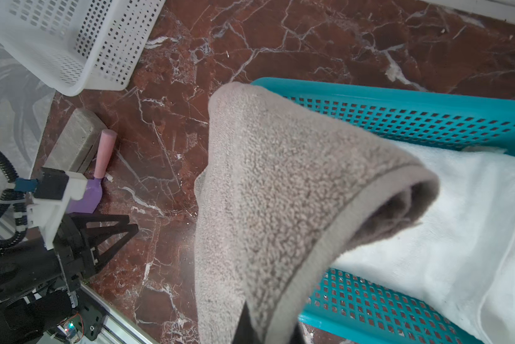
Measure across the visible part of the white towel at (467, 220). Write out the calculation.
Actual span ≈ 18.3 cm
Edges: (426, 302), (501, 154)
Apparent span = sqrt((501 - 426)^2 + (302 - 154)^2) = 166 px
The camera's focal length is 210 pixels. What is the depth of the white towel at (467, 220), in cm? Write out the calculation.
Distance from the camera = focal length * actual span / apparent span = 210 * 18.3 / 166 = 23.2 cm
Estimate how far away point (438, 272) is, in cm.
25.0
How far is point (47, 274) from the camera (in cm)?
27.1
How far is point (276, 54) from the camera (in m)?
0.363
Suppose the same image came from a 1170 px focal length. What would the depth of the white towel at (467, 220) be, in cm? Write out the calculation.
Distance from the camera = focal length * actual span / apparent span = 1170 * 18.3 / 166 = 129.0 cm
